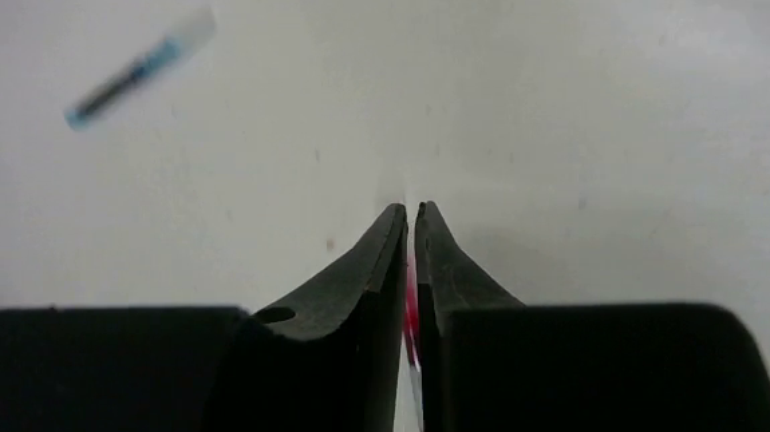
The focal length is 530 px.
Operator: How far away is the blue pen at <138, 71> from the hand's fingertips? No need to be exact. Spell it out.
Robot: Twenty-six centimetres
